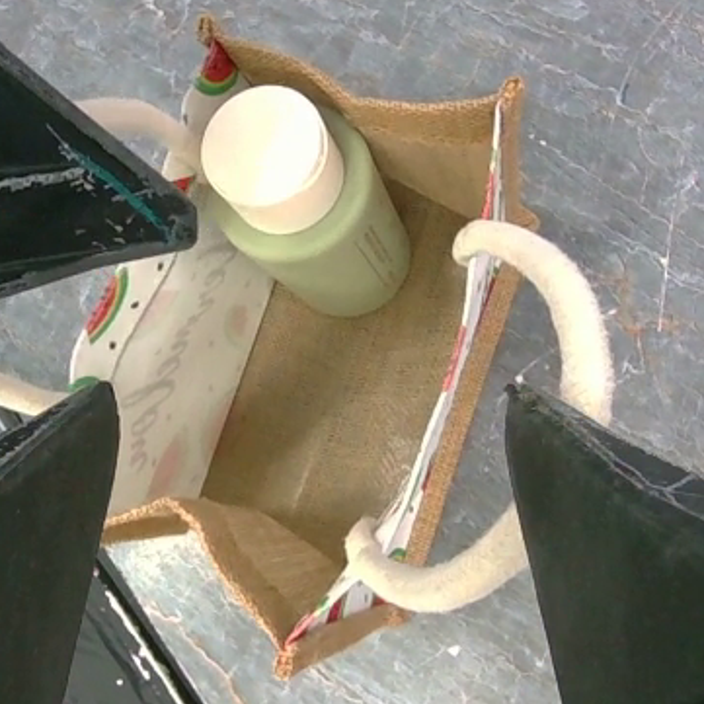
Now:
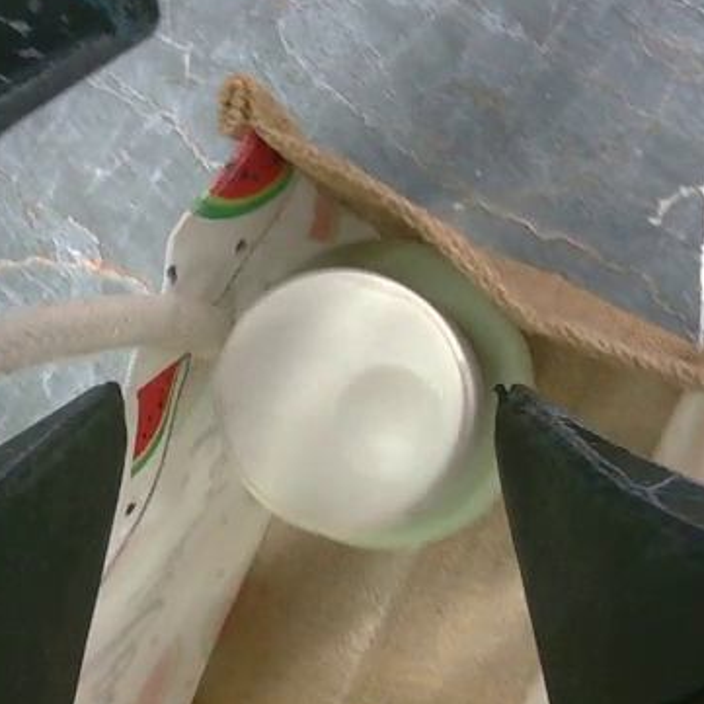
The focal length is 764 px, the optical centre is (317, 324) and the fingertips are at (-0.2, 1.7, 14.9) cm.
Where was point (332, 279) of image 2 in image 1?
[252, 94]
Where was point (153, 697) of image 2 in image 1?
[171, 466]
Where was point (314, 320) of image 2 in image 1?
[247, 107]
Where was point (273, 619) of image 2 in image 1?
[252, 438]
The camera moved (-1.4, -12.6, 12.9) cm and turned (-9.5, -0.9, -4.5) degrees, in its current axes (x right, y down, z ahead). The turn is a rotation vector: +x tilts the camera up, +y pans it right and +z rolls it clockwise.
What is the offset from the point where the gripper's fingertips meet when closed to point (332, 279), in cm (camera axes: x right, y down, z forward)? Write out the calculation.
Match in image 1: (252, 94)
Lens distortion: small
Corrected for the turn = (252, 94) rotated by (9.5, 0.9, 4.5) degrees = (285, -57)
Shift in y = -57 − 279 = -336 px
Pixels from centre = -57 − 324 = -381 px
Depth = (focal length × move down − pixels from centre × move ahead) ÷ shift = (764 × (-12.6) − (-381) × 12.9) ÷ (-336) = (-9626.4 − (-4914.9)) ÷ (-336) = -4711.5 ÷ (-336) = 14.0 cm
Right of the camera = (x − centre x) × depth ÷ focal length = (332 − 317) × 14.0 ÷ 764 = 0.3 cm
Down from the camera = (y − centre y) × depth ÷ focal length = (279 − 324) × 14.0 ÷ 764 = -0.8 cm
Offset = (right, down, depth) − fingertips = (0.3, -0.8, 14.0) − (-0.2, 1.7, 14.9) = (0.5, -2.5, -0.9) cm
Would closing now pinch that exact spot? no
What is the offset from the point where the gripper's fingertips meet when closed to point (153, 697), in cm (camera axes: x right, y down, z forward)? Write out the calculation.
Match in image 1: (171, 466)
Lens distortion: small
Corrected for the turn = (171, 466) rotated by (9.5, 0.9, 4.5) degrees = (180, 326)
Shift in y = 326 − 697 = -371 px
Pixels from centre = 326 − 324 = 2 px
Depth = (focal length × move down − pixels from centre × move ahead) ÷ shift = (764 × (-12.6) − 2 × 12.9) ÷ (-371) = (-9626.4 − 25.8) ÷ (-371) = -9652.2 ÷ (-371) = 26.0 cm
Right of the camera ≈ -5.7 cm
Down from the camera ≈ 12.8 cm
Offset = (right, down, depth) − fingertips = (-5.7, 12.8, 26.0) − (-0.2, 1.7, 14.9) = (-5.5, 11.1, 11.1) cm
Would closing now pinch that exact spot? no
